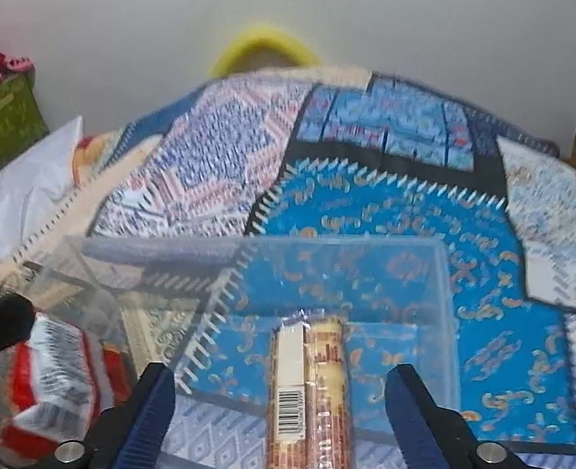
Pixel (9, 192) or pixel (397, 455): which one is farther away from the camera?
pixel (9, 192)
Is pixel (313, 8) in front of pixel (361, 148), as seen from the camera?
No.
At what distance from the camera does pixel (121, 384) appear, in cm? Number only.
22.4
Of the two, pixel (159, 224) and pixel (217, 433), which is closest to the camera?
pixel (217, 433)
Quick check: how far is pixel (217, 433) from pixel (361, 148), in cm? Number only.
30.4
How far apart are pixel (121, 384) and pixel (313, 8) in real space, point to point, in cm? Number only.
120.1
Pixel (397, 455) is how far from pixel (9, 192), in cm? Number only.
93.5
